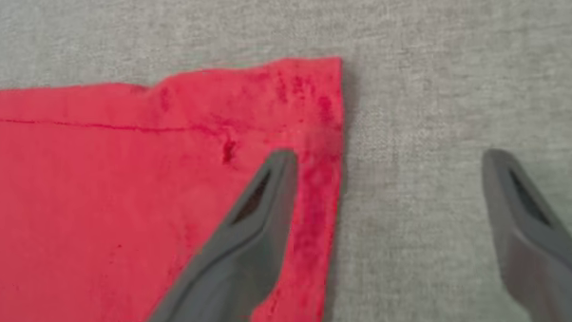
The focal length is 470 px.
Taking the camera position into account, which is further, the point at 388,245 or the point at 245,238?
the point at 388,245

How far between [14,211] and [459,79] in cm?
17.0

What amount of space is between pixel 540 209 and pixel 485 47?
0.178 ft

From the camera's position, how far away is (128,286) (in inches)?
6.25

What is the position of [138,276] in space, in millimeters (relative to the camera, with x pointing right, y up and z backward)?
(-45, -36, -158)

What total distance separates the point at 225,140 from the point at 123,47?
0.220 feet

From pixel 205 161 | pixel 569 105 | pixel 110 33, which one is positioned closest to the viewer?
pixel 569 105

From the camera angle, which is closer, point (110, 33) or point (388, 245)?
point (388, 245)

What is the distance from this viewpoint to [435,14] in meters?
0.125

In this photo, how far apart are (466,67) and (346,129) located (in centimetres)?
3.7

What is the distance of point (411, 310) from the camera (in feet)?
0.363

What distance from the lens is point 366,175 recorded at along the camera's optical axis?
0.124 metres

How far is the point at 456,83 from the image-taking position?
0.117 metres

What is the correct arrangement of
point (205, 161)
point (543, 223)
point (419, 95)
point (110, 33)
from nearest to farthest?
point (543, 223) → point (419, 95) → point (205, 161) → point (110, 33)

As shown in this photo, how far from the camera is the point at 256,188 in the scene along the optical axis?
9.7cm

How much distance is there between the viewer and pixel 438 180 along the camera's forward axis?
113 mm

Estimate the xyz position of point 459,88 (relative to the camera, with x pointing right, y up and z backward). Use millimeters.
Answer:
(45, 19, -116)

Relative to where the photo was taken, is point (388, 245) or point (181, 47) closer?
point (388, 245)

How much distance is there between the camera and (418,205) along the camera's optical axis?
0.377 feet

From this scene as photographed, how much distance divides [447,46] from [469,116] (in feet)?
0.072

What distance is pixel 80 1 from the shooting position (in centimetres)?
21.1

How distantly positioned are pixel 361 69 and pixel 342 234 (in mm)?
47

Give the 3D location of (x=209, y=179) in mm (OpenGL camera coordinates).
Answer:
(-23, -5, -150)
